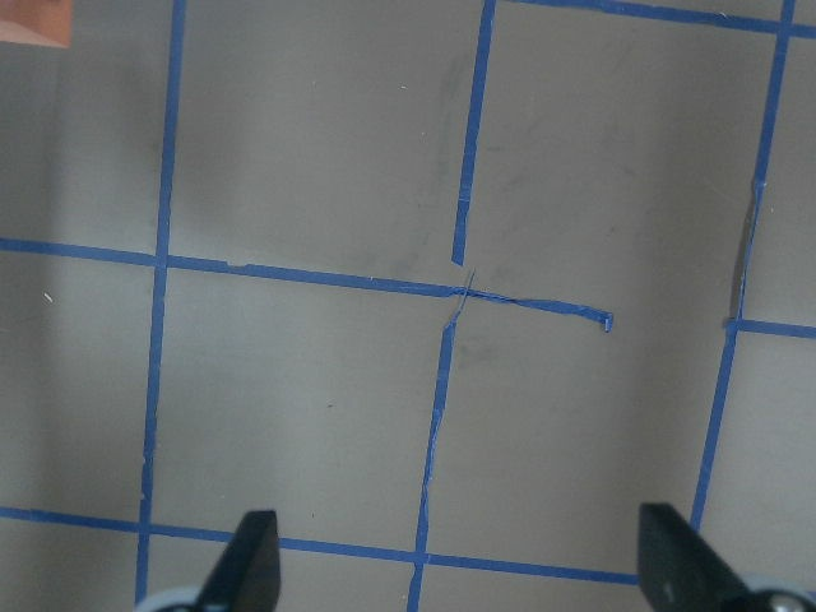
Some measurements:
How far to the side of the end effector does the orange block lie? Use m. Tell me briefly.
I'd say 0.26 meters left.
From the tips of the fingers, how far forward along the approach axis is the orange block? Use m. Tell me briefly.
Approximately 0.23 meters.
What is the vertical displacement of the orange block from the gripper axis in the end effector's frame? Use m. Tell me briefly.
Should be 0.22 meters up.
